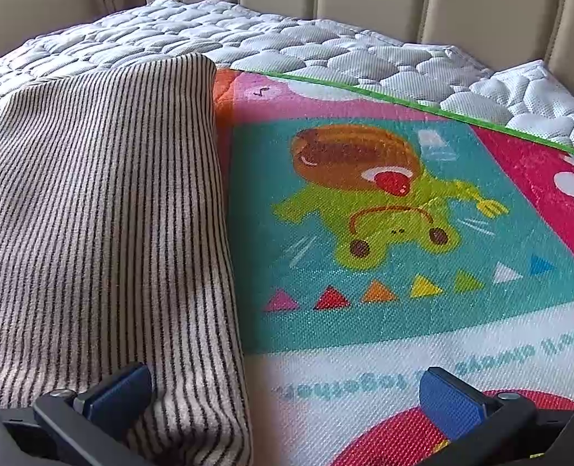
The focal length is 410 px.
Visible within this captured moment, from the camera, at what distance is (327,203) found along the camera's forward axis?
0.773 feet

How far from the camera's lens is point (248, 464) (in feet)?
0.396

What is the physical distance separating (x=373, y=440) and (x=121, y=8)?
178.8cm

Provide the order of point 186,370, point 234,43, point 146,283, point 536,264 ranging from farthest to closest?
point 234,43 > point 536,264 > point 146,283 > point 186,370

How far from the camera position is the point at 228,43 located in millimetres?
500

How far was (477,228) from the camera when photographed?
0.215m

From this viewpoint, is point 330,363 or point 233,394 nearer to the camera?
point 233,394

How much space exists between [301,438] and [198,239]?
99 millimetres

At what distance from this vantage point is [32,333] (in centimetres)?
13.1

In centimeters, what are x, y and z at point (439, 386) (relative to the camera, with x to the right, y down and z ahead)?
(4.5, 4.4, 11.0)

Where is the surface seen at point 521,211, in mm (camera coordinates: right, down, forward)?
(143, -16, 223)

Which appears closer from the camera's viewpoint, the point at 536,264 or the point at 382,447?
the point at 382,447

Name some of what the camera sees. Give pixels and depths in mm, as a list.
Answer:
- mat [418,318]: 174 mm

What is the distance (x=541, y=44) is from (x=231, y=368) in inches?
20.32

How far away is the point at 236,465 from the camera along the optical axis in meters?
0.118

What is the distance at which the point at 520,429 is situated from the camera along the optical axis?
0.069m

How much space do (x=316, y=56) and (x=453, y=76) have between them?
6.19 inches

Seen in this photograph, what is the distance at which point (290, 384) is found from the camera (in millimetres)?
153
